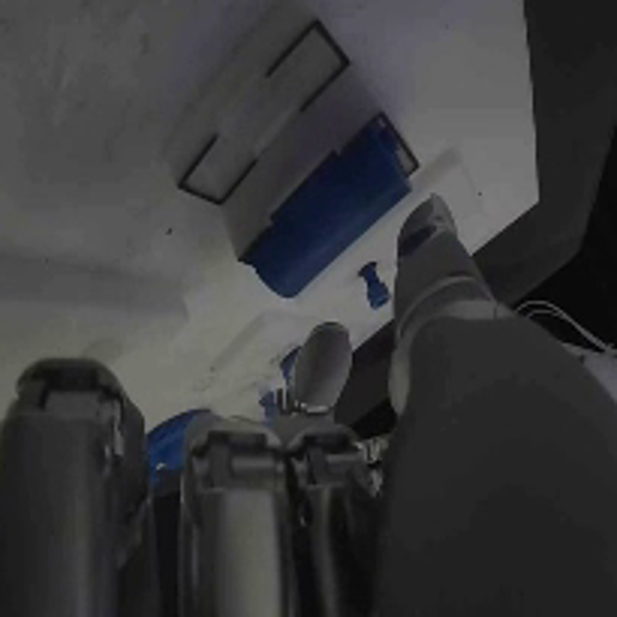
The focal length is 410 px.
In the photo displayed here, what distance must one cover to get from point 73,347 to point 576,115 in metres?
0.295

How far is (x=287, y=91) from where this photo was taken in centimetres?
11.1

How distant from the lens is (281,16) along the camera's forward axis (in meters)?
0.102

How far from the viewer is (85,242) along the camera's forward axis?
131 mm

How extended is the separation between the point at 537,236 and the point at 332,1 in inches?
14.77

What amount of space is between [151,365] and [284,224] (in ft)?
0.360

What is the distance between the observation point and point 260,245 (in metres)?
0.149

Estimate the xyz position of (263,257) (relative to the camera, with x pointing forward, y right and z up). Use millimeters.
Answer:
(150, -17, 15)

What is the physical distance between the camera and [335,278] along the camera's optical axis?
0.769 feet

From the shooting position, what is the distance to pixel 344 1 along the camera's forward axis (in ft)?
0.352

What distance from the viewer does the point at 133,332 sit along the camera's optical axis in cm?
16.0

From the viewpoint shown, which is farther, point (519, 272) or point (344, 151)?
point (519, 272)

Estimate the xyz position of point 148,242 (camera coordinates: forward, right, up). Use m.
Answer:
(0.148, -0.060, 0.021)

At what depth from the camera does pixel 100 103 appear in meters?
0.098

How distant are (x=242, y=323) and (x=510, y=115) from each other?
0.561 ft

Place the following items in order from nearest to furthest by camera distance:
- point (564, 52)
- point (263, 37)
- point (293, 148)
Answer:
point (263, 37) < point (293, 148) < point (564, 52)

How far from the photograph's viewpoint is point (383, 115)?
4.86 inches

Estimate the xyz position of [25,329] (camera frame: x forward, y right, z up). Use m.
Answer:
(0.122, -0.096, -0.003)

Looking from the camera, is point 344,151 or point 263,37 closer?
point 263,37

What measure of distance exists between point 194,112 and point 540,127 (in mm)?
201

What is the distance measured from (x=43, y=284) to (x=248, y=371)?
174mm

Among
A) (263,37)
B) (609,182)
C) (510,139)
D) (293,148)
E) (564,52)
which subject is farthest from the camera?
(609,182)

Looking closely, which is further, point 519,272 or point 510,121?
point 519,272
